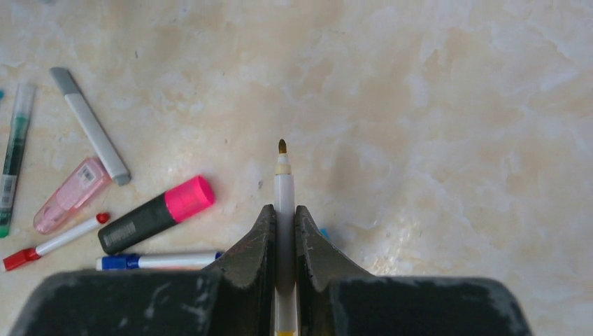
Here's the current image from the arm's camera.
Input: For my lab report, what is the width of the pink cap @ (190,197)? Give it in centimeters.
Output: 2.4 centimeters
Input: For my lab report, what is the width of the pink case?
(A) 3.8 centimeters
(B) 2.4 centimeters
(C) 5.9 centimeters
(D) 9.3 centimeters
Output: B
Input: How long would a straight line from the pink cap @ (190,197) to the pink case @ (87,181) be?
(A) 9.6 centimeters
(B) 14.3 centimeters
Output: A
Input: how long is the pink cap @ (190,197) actually, not in the image
(A) 3.6 centimeters
(B) 1.8 centimeters
Output: A
Input: whats closer to the camera the bare-tipped white pen @ (282,178) or the pink case
(A) the bare-tipped white pen
(B) the pink case
Output: A
